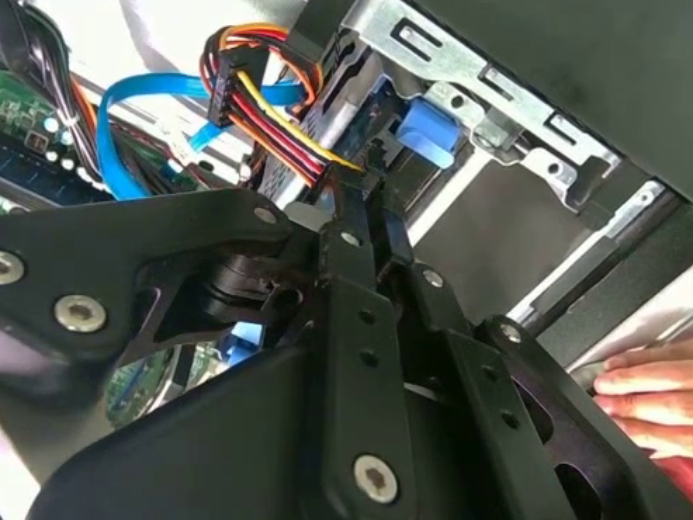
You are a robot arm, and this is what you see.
> Give an estimate of the distance between the surface at (458, 350) and the surface at (335, 370). Reply in plain English.
It comes to 31 mm.
> Does the camera see the surface at (215, 519) at a greater distance than the surface at (458, 350)?
No.
> please estimate depth for the surface at (280, 397)
Reply in plain English.
81 mm, roughly.
> Depth estimate for the surface at (471, 425), please. Reply in plain English.
Estimated at 87 mm.
> Is it the surface at (335, 370) or the surface at (468, 100) that's farther from the camera? Reply in plain English.
The surface at (468, 100) is further.
> Depth estimate for the surface at (579, 294), please. Reply in plain English.
Looks like 170 mm.
> What's the spatial distance between the surface at (215, 519) and the surface at (468, 100)? Reply in plain English.
Just about 121 mm.
